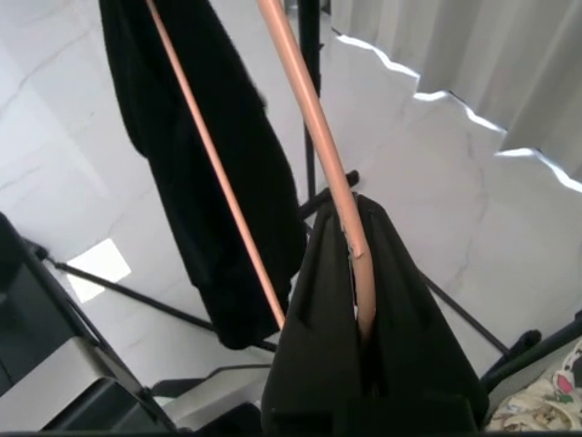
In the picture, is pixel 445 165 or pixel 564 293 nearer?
pixel 564 293

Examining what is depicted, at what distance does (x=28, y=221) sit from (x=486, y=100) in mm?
1669

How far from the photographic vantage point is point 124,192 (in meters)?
1.39

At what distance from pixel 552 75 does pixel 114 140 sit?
151.5 centimetres

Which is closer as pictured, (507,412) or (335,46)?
(507,412)

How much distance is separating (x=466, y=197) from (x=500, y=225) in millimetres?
144

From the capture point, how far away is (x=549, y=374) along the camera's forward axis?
58.8 cm

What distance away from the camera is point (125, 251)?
4.164 ft

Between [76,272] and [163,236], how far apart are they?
0.903 ft

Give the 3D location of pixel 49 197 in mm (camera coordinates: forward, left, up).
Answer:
(1390, 833, 74)

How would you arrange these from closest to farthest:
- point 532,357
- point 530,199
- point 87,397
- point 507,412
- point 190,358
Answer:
point 87,397, point 507,412, point 532,357, point 190,358, point 530,199

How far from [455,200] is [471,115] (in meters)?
0.42

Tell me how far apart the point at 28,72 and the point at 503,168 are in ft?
6.47

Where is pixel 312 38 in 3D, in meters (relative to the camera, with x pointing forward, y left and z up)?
(0.805, -0.044, 0.373)

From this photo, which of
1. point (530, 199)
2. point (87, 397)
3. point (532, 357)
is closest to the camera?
point (87, 397)

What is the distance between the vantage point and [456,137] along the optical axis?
145.2cm

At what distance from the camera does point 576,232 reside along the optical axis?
1.21m

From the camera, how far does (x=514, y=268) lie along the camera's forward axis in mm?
1164

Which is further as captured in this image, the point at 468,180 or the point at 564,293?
the point at 468,180

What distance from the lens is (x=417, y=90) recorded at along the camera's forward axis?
159.0 cm

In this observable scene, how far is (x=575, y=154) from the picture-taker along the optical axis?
4.060 feet

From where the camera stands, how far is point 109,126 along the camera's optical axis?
5.078 ft

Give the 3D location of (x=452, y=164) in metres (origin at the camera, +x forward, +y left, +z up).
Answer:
(1.392, -0.588, 0.198)
